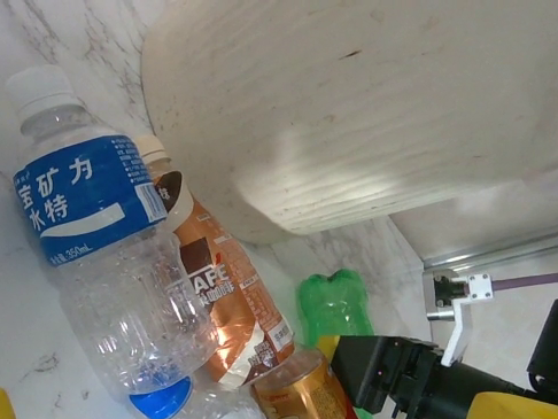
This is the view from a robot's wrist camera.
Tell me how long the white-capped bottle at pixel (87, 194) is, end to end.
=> roughly 6.3 inches
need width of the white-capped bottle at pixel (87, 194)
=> roughly 2.4 inches
